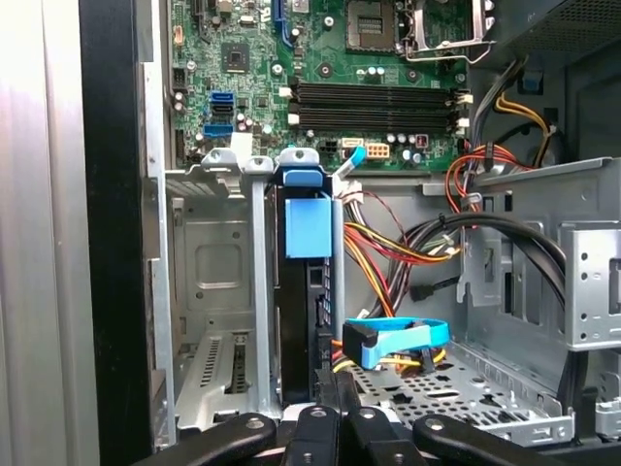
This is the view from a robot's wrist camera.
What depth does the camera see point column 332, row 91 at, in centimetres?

30.7

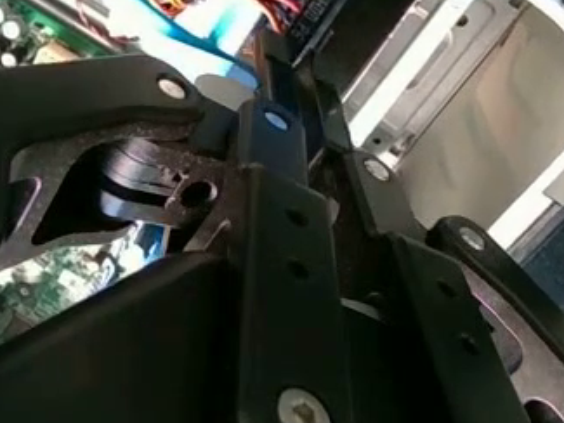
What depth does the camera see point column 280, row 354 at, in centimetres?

7.3

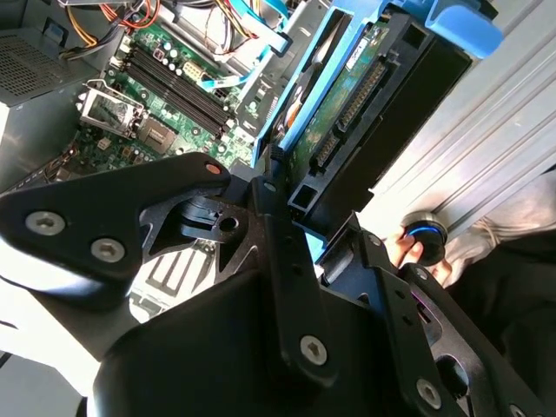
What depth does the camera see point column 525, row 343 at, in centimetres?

58.6

